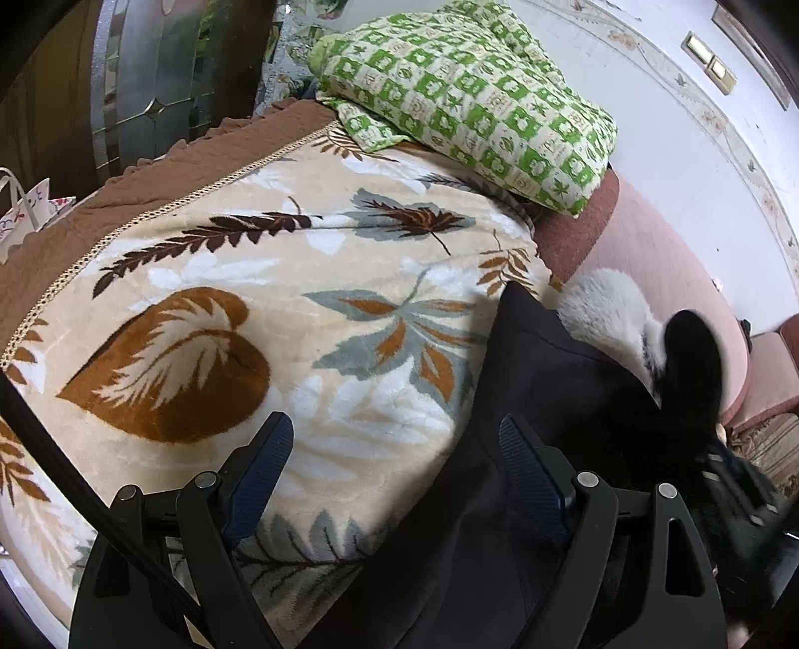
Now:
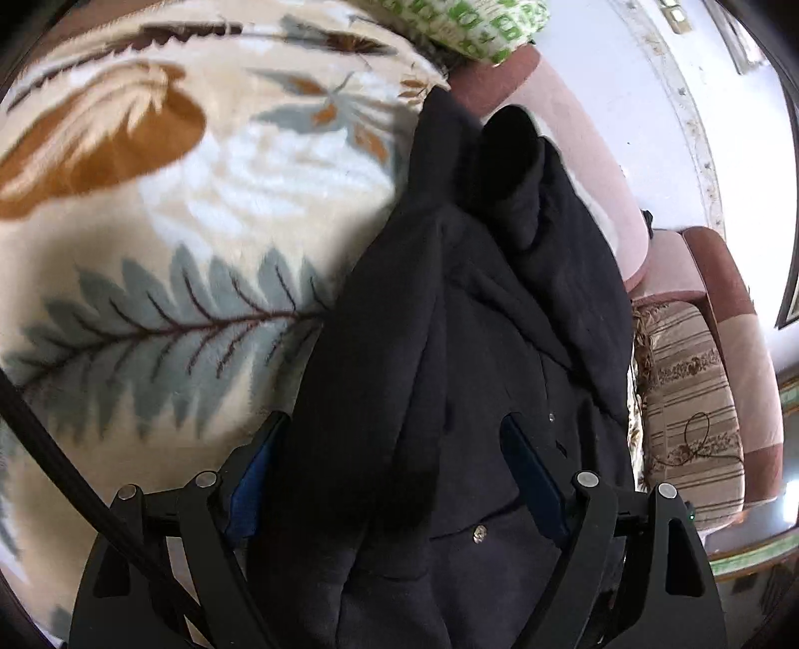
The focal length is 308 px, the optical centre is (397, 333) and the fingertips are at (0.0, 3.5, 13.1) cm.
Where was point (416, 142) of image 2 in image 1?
[488, 352]
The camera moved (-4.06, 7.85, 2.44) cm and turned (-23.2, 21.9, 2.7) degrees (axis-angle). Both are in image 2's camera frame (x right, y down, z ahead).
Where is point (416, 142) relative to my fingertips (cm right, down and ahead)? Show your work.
Same point in image 1: (488, 352)
Lens distortion: too large to triangulate
Depth by eye ≈ 21.5 cm
Right of the camera ≈ 1.5 cm
Down from the camera ≈ -15.5 cm
From the fingertips = (right, down, depth) − fingertips = (1.5, -15.5, 21.5) − (0.0, 3.5, 13.1) = (1.5, -19.0, 8.4) cm
Would the fingertips close on that exact spot? no
